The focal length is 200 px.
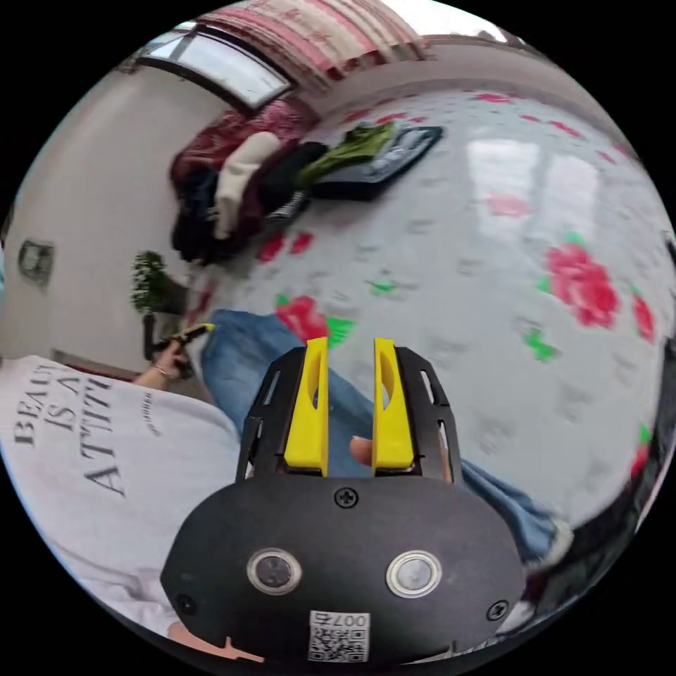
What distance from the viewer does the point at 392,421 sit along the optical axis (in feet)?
0.230

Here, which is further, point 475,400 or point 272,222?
point 272,222

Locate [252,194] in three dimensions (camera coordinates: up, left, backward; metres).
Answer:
(0.456, 0.266, -0.467)

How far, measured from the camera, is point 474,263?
24.1 centimetres

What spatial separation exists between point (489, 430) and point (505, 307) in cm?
16.0

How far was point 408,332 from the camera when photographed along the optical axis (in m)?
0.276

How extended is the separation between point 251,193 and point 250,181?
0.150ft

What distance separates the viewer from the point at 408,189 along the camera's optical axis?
340 millimetres

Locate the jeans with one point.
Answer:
(239, 359)

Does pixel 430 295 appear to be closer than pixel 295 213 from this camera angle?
Yes

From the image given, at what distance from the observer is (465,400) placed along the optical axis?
0.694 ft

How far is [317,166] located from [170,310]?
1247 mm

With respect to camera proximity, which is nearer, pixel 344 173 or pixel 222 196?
pixel 344 173

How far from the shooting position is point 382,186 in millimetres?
361

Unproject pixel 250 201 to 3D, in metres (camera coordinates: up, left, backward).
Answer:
(0.434, 0.272, -0.474)

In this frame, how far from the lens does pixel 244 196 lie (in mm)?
461

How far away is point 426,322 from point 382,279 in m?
0.111

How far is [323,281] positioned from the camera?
400 mm
